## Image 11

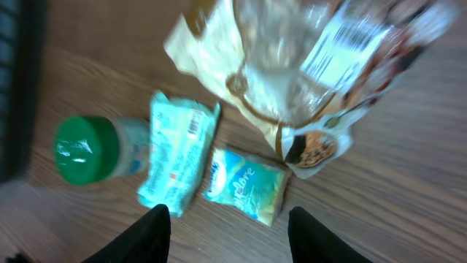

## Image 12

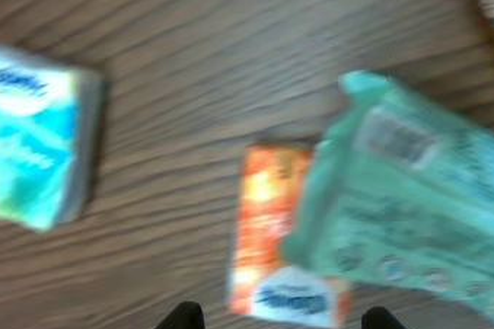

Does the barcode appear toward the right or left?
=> right
